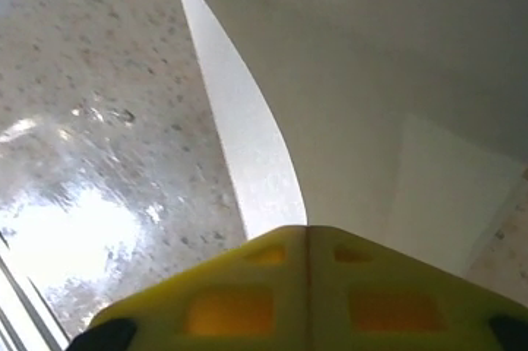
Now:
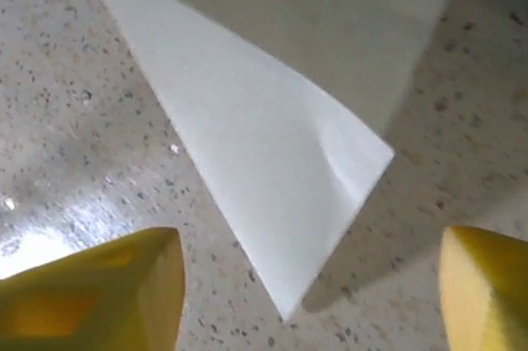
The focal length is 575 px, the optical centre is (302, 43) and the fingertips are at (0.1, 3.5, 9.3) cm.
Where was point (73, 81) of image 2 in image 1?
[115, 97]
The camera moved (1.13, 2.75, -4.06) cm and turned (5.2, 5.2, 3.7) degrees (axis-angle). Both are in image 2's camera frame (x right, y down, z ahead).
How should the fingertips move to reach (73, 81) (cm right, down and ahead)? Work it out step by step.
Same point in image 1: (115, 97)
Lens distortion: small
Corrected for the turn = (115, 97) rotated by (-5.2, -5.2, -3.7) degrees = (58, 167)
Shift in y = 167 - 81 = 86 px
Pixels from centre = 167 - 43 = 124 px
Depth = (focal length * move down - pixels from centre * move ahead) / shift = (575 * 2.75 - 124 * (-4.06)) / 86 = (1581.25 - (-503.44)) / 86 = 2084.69 / 86 = 24.2 cm
Right of the camera = (x - centre x) * depth / focal length = (73 - 302) * 24.2 / 575 = -9.6 cm
Down from the camera = (y - centre y) * depth / focal length = (81 - 43) * 24.2 / 575 = 1.6 cm
Offset = (right, down, depth) - fingertips = (-9.6, 1.6, 24.2) - (0.1, 3.5, 9.3) = (-9.7, -1.9, 14.9) cm
Would the fingertips close on that exact spot? no
